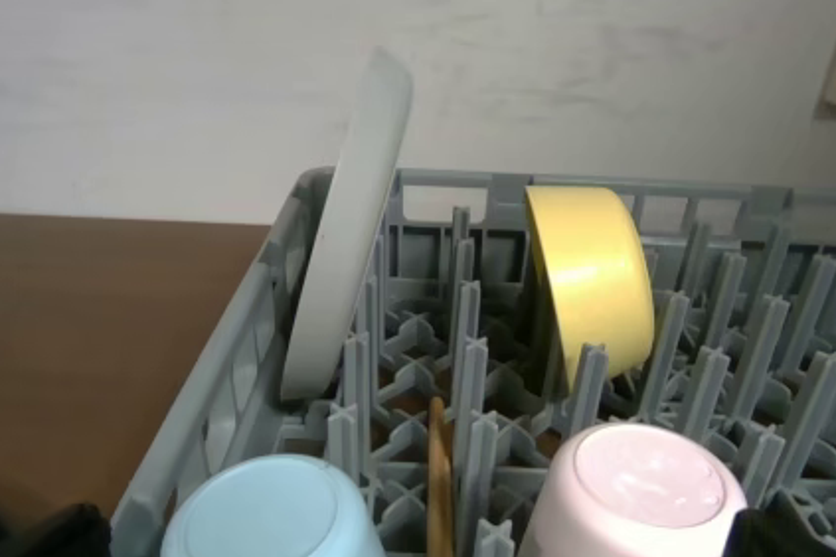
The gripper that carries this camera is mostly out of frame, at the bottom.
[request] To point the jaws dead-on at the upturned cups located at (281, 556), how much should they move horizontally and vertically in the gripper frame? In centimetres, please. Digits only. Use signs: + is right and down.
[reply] (-3.5, 6.0)
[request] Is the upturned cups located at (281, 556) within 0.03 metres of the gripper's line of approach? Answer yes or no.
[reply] No.
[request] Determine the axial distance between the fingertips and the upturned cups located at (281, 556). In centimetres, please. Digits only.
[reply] 5.5
